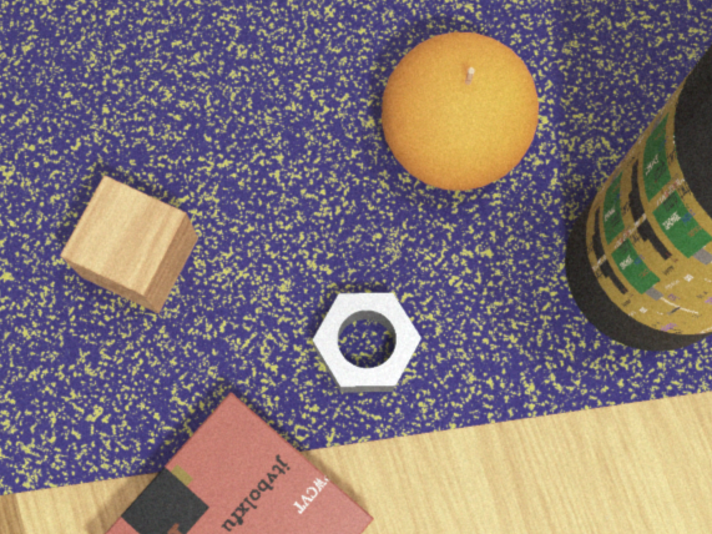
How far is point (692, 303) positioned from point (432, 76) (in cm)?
13.3

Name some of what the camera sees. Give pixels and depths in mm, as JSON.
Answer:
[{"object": "cube", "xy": [131, 243], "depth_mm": 413}, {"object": "nut", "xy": [372, 311], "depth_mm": 427}]

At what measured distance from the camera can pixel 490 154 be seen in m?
0.414

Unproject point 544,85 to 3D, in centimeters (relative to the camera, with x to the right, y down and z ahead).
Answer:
(8.5, -8.2, 47.4)

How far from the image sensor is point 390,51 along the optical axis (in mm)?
476

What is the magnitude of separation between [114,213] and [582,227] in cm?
19.1

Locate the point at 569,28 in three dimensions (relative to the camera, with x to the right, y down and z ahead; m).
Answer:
(0.098, -0.110, 0.481)

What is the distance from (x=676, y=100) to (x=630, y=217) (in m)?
0.054

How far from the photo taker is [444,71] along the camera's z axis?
16.15 inches

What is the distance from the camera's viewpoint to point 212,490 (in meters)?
0.398

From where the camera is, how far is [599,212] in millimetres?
395

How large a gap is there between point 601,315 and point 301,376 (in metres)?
0.128

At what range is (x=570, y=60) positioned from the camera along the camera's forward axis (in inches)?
18.77

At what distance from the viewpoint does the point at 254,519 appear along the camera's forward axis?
15.58 inches

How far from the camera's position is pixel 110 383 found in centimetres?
43.7
